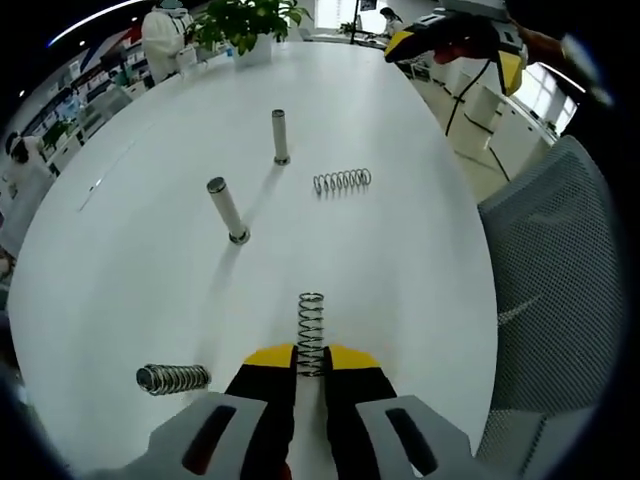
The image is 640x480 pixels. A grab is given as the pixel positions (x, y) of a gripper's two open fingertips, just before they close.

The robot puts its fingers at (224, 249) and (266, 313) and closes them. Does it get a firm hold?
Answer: No

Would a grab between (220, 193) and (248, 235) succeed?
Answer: Yes

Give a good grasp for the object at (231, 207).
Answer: [[199, 229], [260, 200]]

